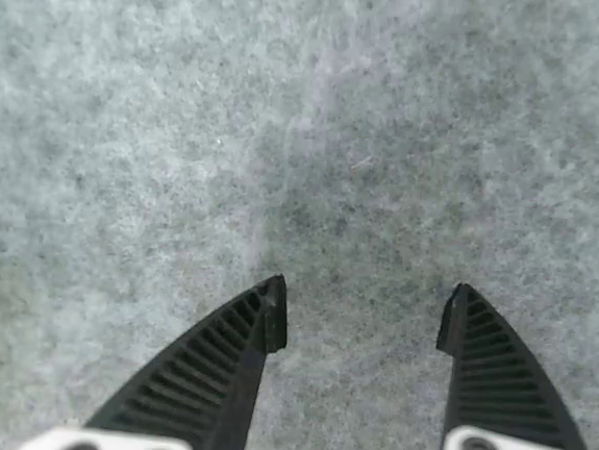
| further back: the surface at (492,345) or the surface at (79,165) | surface at (79,165) |
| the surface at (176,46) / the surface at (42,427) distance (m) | 0.11 |
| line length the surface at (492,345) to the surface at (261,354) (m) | 0.05 |
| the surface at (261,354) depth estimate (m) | 0.11 |
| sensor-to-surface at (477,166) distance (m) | 0.12 |
